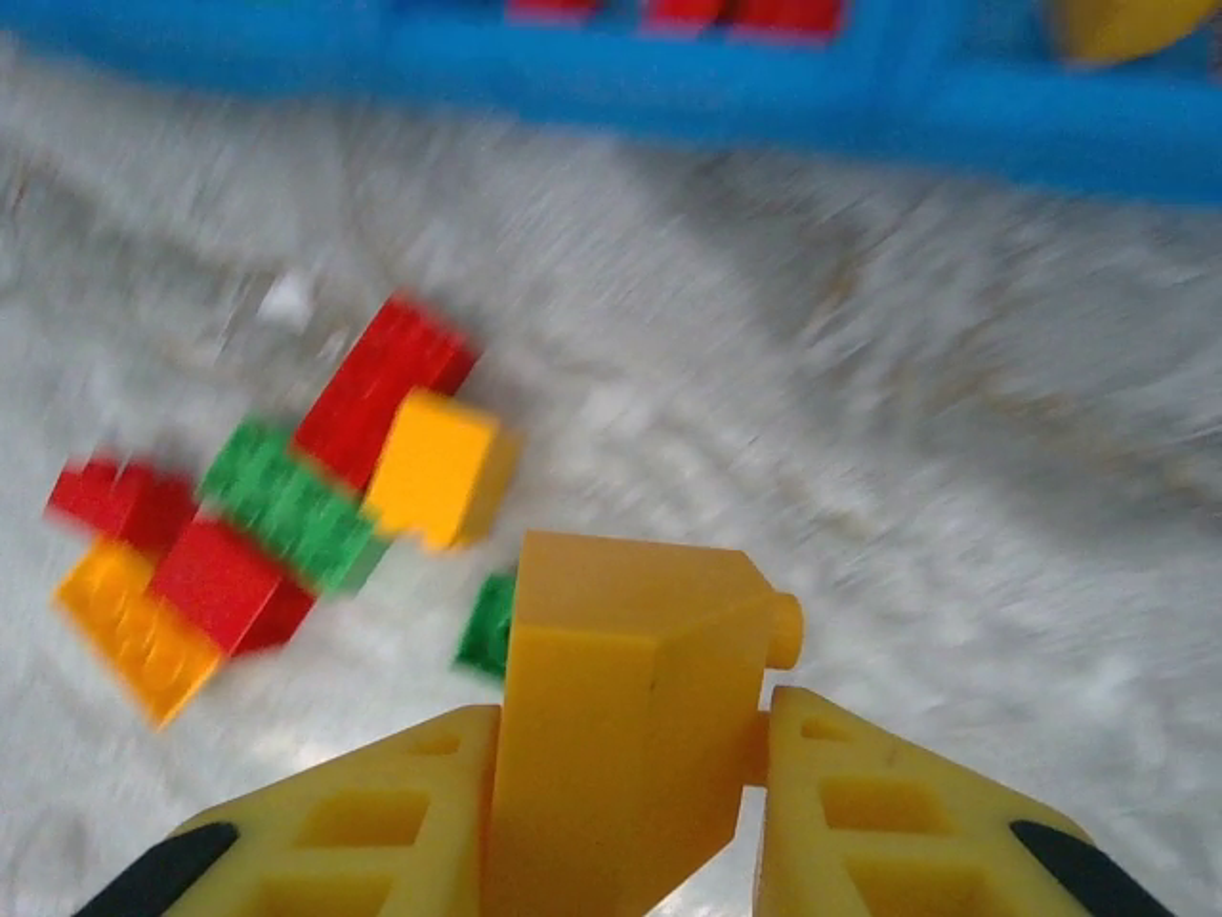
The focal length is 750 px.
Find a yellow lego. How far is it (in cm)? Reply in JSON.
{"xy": [447, 463], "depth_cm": 22.7}
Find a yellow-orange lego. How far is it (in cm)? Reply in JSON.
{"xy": [159, 654], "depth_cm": 24.9}
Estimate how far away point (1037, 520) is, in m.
0.227
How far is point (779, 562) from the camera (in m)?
0.239
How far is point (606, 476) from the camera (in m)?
0.251
